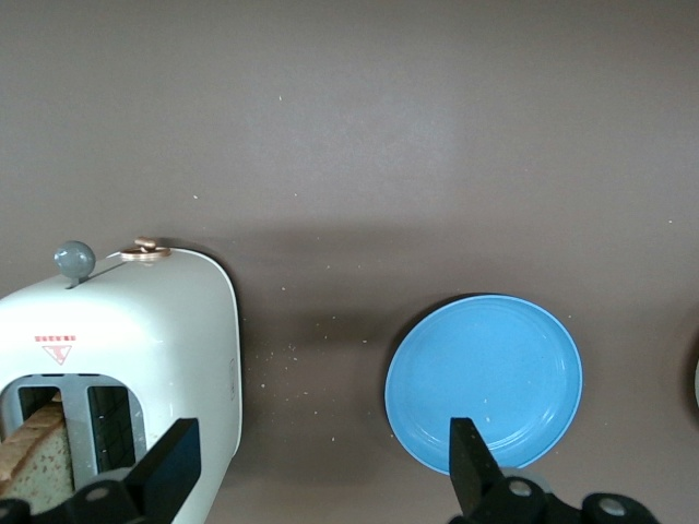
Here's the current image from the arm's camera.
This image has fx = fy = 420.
(1) As seen in the photo, which lies farther from the camera: the surface at (101, 195) or the surface at (246, 469)?
Solution: The surface at (246, 469)
(2) the depth at the surface at (643, 57)? Report lengths in inches.
Solution: 15.2 inches
(3) Camera-to-surface at (10, 204) range? Report lengths in inches.
Solution: 15.4 inches
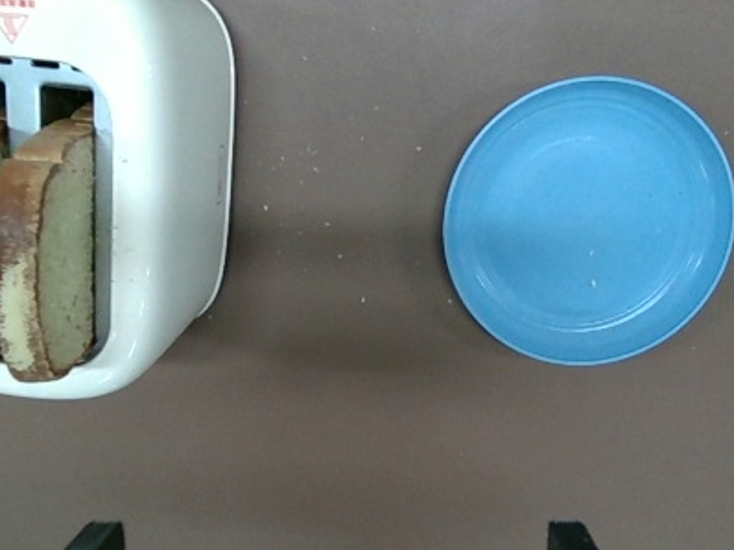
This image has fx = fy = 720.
(4) the depth at the surface at (434, 143)? Report lengths in inches.
Solution: 19.3 inches
(5) Camera-to-surface at (603, 37) range? Report lengths in inches.
Solution: 18.5 inches
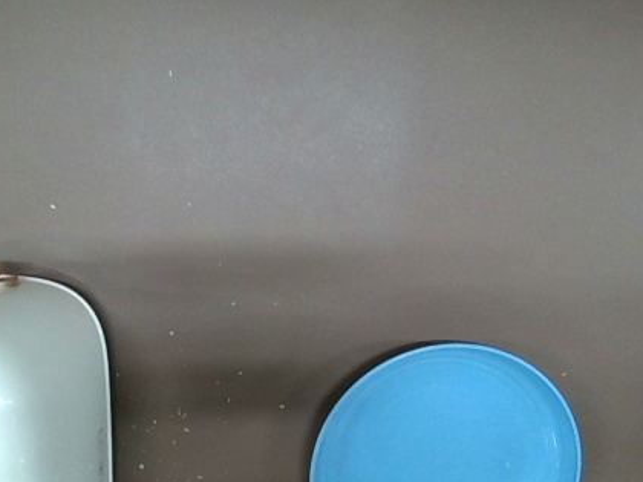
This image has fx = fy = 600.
(6) the depth at the surface at (193, 444)? Report lengths in inches.
Solution: 16.6 inches
(7) Camera-to-surface at (423, 394) range? Report lengths in inches.
Solution: 17.1 inches
